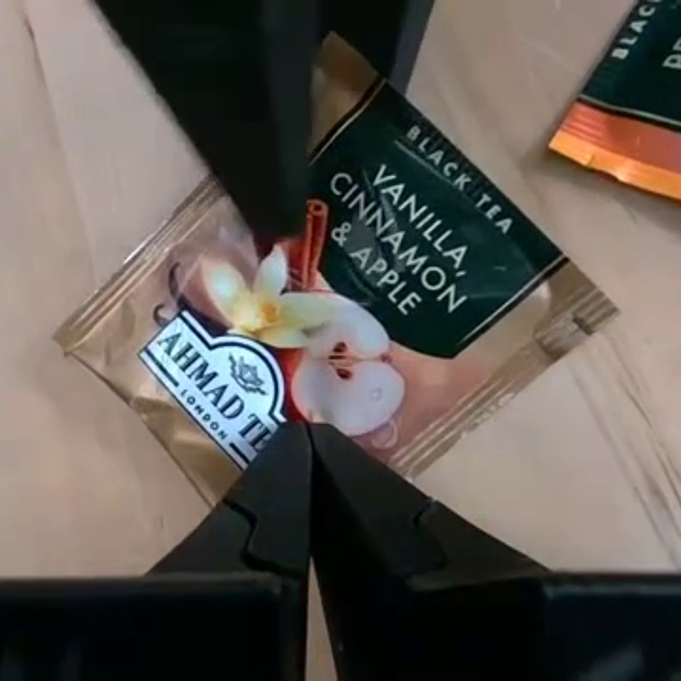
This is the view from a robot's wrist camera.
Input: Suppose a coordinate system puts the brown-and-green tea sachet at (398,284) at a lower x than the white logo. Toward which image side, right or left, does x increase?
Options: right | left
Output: left
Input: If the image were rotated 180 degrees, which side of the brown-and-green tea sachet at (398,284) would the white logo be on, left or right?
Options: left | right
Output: right
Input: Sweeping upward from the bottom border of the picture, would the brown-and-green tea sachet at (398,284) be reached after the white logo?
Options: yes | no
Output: yes
